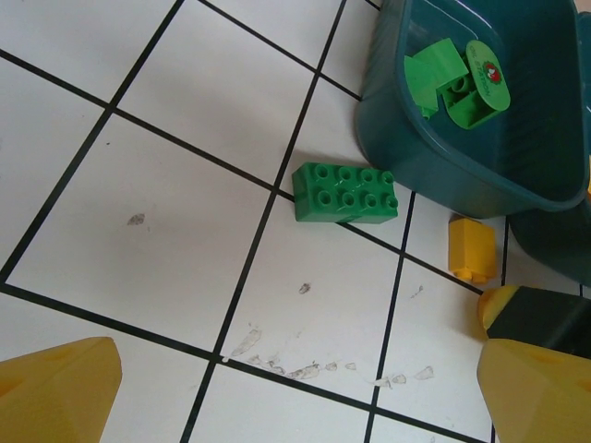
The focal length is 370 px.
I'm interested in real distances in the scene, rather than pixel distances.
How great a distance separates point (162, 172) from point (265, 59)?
0.357ft

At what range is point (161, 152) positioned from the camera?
19.8 centimetres

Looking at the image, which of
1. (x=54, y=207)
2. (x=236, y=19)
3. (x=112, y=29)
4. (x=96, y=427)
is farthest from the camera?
(x=236, y=19)

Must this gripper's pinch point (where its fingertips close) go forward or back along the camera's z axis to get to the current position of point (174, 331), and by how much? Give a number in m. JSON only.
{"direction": "forward", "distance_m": 0.084}

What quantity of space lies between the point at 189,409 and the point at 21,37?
0.202 metres

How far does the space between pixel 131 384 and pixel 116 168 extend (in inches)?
4.13

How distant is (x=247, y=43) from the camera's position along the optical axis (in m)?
0.241

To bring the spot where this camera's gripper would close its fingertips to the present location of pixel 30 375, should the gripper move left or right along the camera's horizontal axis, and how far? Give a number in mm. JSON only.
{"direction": "left", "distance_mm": 53}

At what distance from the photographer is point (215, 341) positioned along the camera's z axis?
18.5cm

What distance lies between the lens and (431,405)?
0.752 feet

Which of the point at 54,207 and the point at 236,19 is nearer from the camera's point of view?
the point at 54,207

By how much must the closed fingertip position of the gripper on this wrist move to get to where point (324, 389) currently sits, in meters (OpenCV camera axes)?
(0.016, 0.058, 0.109)

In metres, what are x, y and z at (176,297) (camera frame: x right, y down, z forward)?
(-0.059, 0.037, 0.182)

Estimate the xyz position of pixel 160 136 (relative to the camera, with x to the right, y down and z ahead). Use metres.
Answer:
(-0.073, -0.048, 0.200)

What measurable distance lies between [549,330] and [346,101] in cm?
19.0

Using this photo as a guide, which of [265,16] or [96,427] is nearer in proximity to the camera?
[96,427]

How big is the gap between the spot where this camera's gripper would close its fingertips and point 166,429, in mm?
111

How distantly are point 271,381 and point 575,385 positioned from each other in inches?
5.87

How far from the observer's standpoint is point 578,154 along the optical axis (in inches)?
9.97

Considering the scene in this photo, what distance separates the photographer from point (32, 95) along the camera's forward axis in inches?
7.00

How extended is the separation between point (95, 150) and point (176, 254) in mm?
66

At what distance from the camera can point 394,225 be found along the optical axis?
0.254 meters

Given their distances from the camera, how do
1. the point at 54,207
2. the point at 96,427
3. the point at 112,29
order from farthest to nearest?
the point at 112,29 > the point at 54,207 > the point at 96,427

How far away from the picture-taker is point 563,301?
0.642ft

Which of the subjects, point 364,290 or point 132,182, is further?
point 364,290

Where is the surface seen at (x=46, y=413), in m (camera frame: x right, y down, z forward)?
(-0.046, 0.036, 0.068)

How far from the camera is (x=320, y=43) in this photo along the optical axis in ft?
0.883
